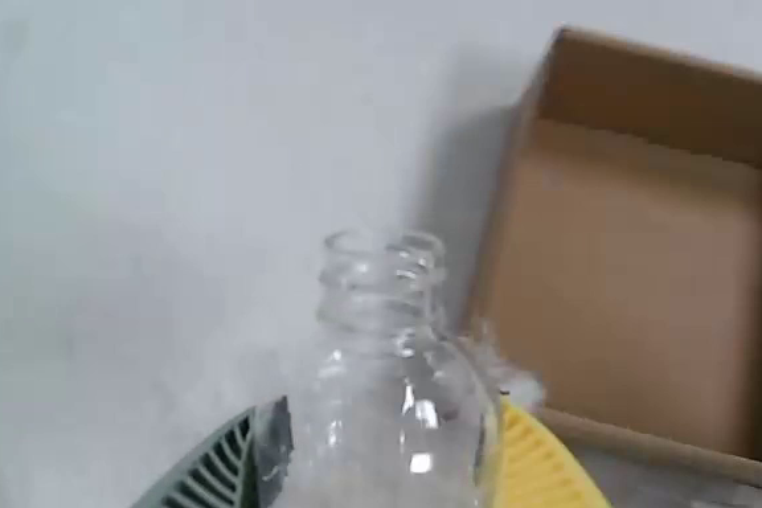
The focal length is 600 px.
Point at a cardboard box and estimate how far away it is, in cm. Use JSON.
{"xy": [626, 277], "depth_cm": 27.6}
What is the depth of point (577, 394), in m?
0.262
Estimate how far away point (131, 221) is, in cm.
28.0
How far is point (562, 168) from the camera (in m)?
0.286
